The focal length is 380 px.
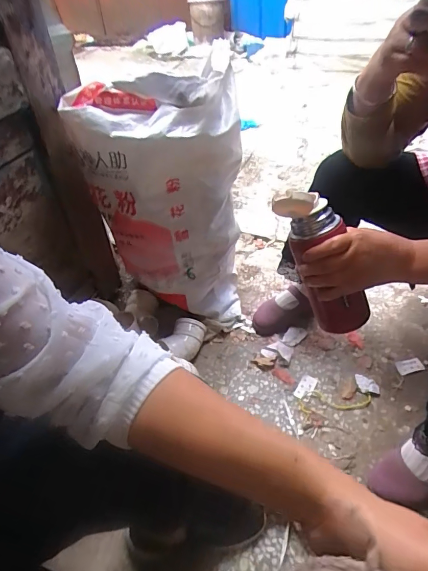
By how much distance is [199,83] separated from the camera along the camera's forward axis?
68.4 centimetres

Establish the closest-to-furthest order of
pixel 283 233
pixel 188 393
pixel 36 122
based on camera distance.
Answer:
pixel 188 393 < pixel 36 122 < pixel 283 233

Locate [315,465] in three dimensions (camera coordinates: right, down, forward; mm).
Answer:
(67, 118, 251)

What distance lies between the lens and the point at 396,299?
1.086 metres

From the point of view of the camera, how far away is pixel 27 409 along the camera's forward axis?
30.0 cm

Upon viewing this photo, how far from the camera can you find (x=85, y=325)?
0.998ft

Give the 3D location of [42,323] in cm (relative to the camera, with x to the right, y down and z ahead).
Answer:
(-12.6, 2.8, 28.1)

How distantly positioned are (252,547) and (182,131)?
0.743m

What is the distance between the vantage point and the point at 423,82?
500 millimetres

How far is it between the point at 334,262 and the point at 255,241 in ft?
2.587

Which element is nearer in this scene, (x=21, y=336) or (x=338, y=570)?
(x=338, y=570)

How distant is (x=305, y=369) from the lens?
3.028 ft

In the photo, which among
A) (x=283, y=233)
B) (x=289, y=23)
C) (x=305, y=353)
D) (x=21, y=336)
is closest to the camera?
(x=21, y=336)

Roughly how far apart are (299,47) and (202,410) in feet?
8.788

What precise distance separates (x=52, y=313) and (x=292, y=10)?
8.670 ft

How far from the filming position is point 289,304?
3.239 ft

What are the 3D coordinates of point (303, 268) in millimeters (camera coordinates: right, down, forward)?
(121, -22, 517)

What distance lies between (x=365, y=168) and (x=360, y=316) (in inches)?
13.54

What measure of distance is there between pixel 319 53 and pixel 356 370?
220.0 cm

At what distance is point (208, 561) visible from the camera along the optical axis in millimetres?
651

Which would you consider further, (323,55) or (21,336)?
(323,55)

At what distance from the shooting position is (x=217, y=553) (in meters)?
0.658

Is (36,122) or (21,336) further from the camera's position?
(36,122)
